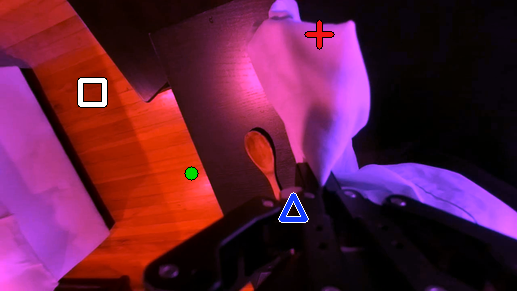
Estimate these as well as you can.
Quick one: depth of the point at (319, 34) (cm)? 15.1
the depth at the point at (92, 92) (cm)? 152.8
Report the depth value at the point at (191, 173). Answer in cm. 156.6
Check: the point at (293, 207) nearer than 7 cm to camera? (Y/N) N
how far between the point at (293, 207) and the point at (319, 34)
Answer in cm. 8.8
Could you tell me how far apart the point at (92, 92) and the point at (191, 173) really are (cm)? 65.5
